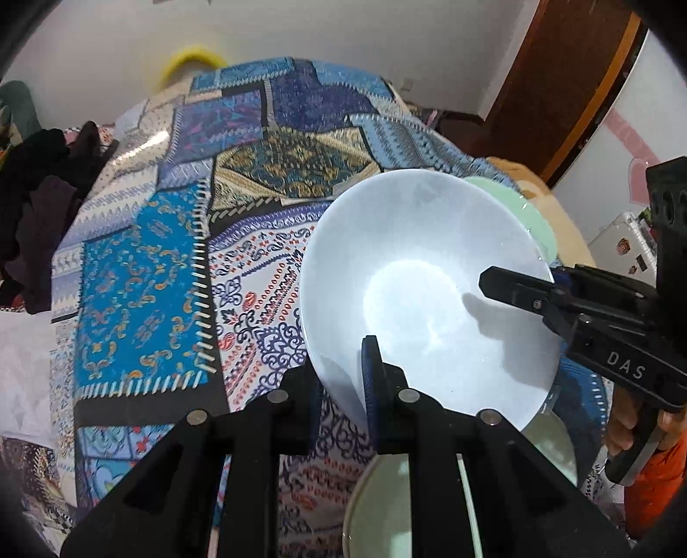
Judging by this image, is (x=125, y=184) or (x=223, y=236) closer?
(x=223, y=236)

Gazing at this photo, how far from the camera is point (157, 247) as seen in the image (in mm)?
245

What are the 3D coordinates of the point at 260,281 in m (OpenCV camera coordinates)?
(-0.071, 0.002, 0.222)

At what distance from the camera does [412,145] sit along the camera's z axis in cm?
41.1

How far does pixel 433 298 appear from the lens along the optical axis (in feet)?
0.531

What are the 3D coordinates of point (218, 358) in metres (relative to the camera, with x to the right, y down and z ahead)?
(-0.101, 0.064, 0.192)

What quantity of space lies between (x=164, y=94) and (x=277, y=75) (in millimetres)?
297

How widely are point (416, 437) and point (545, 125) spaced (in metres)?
2.148

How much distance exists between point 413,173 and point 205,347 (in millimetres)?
200

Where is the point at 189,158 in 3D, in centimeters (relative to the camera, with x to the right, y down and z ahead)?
(-22.4, -17.4, 31.3)

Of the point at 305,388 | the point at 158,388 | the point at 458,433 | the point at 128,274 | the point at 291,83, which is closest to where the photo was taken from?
the point at 458,433

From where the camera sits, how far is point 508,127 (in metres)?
1.553

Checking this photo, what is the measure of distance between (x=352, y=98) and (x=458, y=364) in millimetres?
506

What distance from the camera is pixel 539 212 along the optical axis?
0.299m

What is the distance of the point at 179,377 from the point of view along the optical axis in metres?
0.177

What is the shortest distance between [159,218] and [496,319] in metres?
0.360

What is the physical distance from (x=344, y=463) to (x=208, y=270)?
20.2cm

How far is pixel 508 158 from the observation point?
1.675 metres

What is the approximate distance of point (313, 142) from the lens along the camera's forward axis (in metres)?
0.357

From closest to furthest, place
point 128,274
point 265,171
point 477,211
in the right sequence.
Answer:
1. point 477,211
2. point 128,274
3. point 265,171

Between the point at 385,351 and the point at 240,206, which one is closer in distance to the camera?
the point at 385,351

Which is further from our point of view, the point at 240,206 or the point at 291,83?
the point at 291,83

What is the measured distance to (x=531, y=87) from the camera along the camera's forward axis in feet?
3.855
